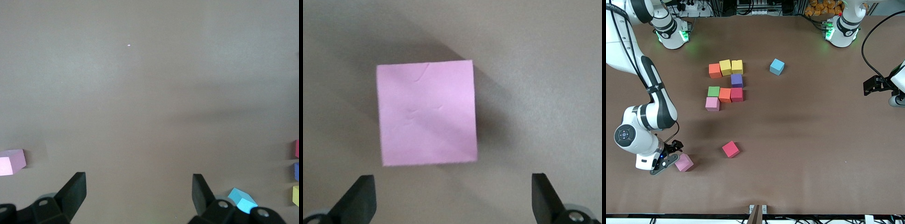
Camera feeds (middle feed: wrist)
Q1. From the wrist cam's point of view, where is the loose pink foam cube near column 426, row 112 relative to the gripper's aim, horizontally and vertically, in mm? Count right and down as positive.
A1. [-17, -39]

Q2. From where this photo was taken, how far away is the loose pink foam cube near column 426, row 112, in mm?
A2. 170

